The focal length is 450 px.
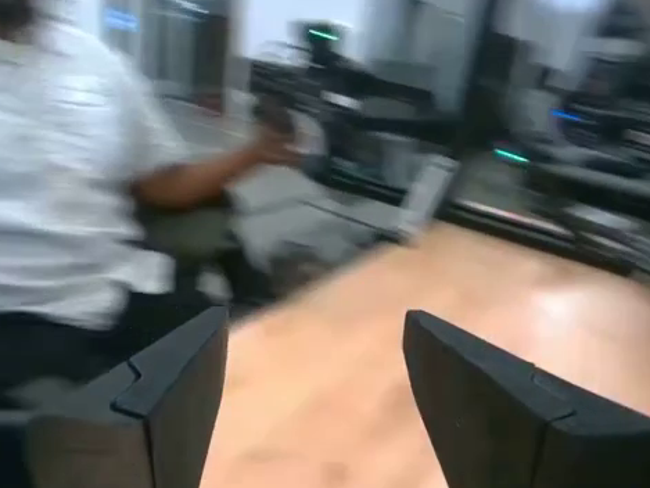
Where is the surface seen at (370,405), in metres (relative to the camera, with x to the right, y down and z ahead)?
(0.035, 0.126, 0.353)

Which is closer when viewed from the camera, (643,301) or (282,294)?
(282,294)

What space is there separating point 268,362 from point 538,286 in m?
0.40

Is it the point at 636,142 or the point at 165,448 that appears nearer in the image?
the point at 165,448

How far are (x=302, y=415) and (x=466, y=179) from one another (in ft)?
1.93

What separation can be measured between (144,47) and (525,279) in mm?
4305

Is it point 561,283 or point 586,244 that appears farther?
point 586,244

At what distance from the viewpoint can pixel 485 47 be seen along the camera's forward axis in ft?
2.36

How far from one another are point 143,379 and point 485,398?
0.05 meters

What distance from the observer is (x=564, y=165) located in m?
1.14

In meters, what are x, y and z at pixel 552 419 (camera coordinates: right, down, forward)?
(0.030, 0.023, 0.061)

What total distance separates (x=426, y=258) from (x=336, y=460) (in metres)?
0.40

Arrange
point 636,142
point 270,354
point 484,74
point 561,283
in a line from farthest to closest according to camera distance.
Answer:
point 484,74
point 561,283
point 636,142
point 270,354

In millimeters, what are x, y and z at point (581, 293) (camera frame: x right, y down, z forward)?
(332, 64, 615)

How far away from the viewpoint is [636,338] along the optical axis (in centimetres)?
52.1

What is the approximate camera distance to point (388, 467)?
0.985 feet

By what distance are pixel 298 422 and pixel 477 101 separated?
616 mm

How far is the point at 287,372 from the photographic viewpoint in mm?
374

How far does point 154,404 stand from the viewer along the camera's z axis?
0.191ft

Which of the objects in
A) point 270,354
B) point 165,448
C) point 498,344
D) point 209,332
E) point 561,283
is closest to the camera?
point 165,448

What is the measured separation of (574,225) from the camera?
73.9 cm

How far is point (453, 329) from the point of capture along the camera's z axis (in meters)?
0.09

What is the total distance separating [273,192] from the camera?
3543 mm
